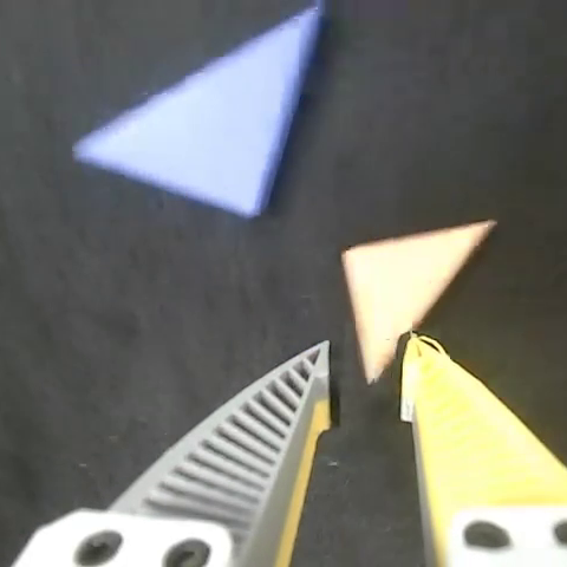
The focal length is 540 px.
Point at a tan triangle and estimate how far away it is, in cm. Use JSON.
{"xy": [410, 278], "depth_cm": 14.3}
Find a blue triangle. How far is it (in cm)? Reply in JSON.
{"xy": [210, 118], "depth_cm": 14.0}
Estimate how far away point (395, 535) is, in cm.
15.6
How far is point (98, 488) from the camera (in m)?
0.162
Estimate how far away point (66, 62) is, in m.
0.141
